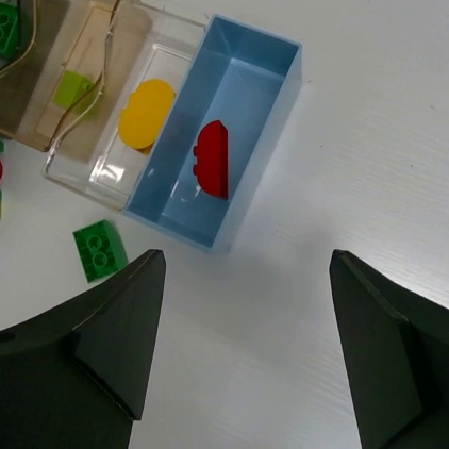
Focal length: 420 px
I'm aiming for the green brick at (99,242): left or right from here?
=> left
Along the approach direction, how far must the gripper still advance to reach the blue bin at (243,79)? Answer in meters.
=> 0.249 meters
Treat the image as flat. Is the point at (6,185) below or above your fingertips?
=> above
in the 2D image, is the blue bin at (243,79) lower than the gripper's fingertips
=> no
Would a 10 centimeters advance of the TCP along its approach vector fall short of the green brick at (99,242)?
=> yes
